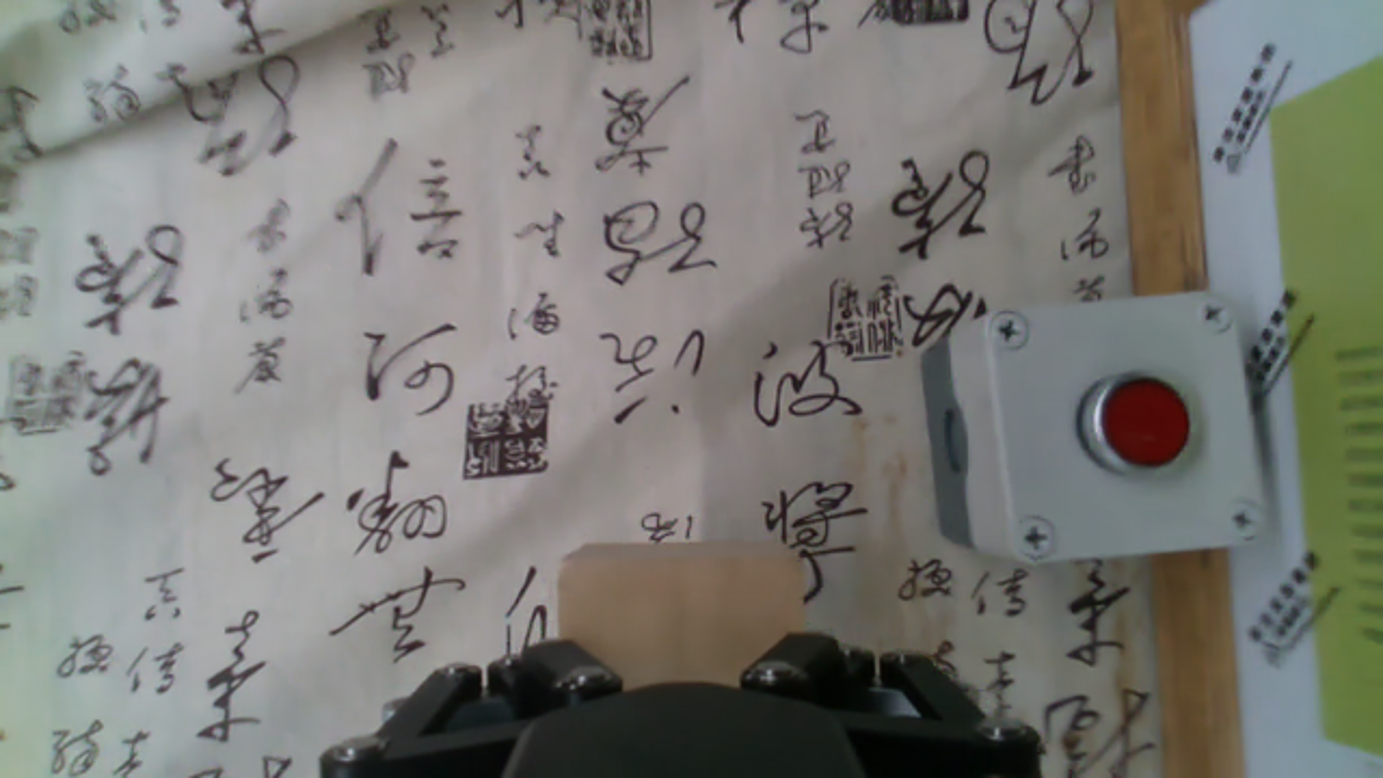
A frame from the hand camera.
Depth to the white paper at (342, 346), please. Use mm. Looks like 358mm.
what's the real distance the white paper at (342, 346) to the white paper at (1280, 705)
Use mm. ~339mm
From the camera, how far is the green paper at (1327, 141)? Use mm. Close to 288mm.
